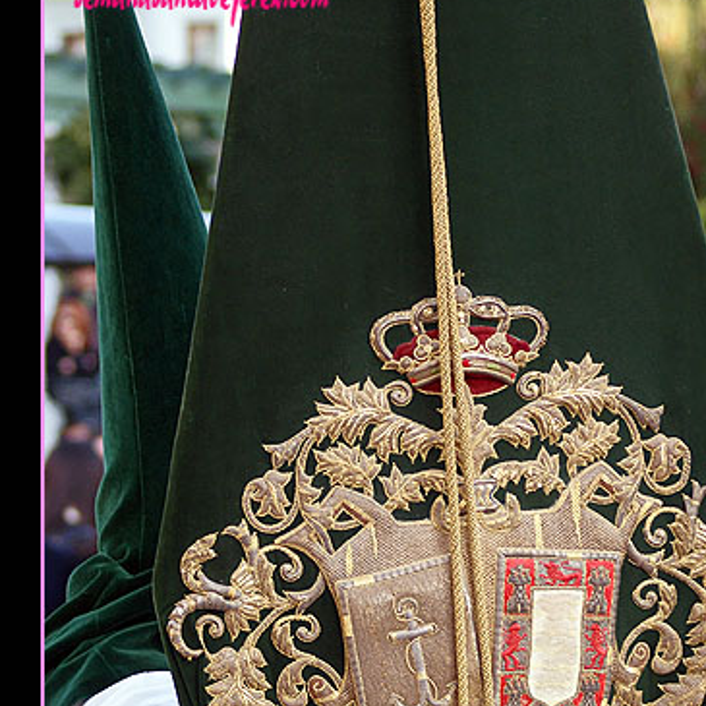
The z-distance from the camera to the red and white shield is two hundred twenty-two centimetres.
The straight-line distance between the red and white shield at (554, 639) and the dark green banner cloth at (378, 515) is twenty centimetres.
By my estimate, the dark green banner cloth at (378, 515) is two hundred twenty centimetres from the camera.
Along the camera's viewing axis, the gold embroidered crown is two hundred twenty-one centimetres out.
